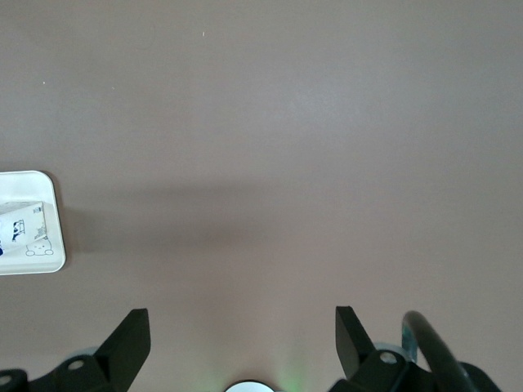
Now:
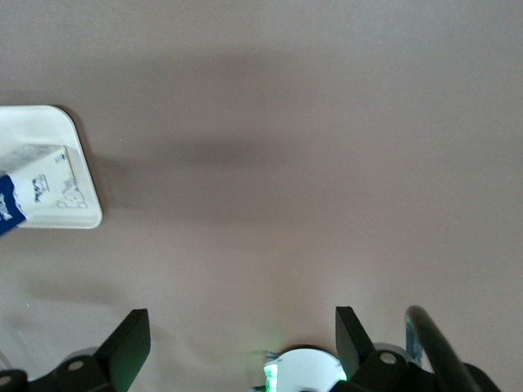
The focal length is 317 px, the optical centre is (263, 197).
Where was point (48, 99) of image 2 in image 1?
[35, 166]
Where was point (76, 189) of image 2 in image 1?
[45, 238]
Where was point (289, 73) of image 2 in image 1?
[211, 143]
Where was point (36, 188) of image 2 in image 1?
[15, 229]
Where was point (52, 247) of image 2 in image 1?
[13, 296]
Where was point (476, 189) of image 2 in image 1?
[351, 219]
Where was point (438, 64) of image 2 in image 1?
[305, 136]
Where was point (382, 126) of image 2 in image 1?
[277, 176]
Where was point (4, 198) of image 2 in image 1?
out of view
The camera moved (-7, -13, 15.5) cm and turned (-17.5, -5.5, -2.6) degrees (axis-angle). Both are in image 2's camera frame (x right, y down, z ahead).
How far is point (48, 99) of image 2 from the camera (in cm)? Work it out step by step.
Same point in image 1: (35, 166)
Lens distortion: small
Without the rotation = (35, 166) rotated by (17.5, 5.5, 2.6) degrees = (66, 57)
Parallax in y = 57 - 99 = -42 px
Pixels from centre = 57 - 197 = -140 px
Depth = (focal length * move down - pixels from centre * move ahead) / parallax = (317 * (-13) - (-140) * 15.5) / (-42) = (-4121 - (-2170)) / (-42) = -1951 / (-42) = 46.5 cm
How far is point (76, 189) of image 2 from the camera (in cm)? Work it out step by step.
Same point in image 1: (45, 238)
Lens distortion: small
Without the rotation = (45, 238) rotated by (17.5, 5.5, 2.6) degrees = (86, 132)
Parallax in y = 132 - 189 = -57 px
Pixels from centre = 132 - 197 = -65 px
Depth = (focal length * move down - pixels from centre * move ahead) / parallax = (317 * (-13) - (-65) * 15.5) / (-57) = (-4121 - (-1007.5)) / (-57) = -3113.5 / (-57) = 54.6 cm
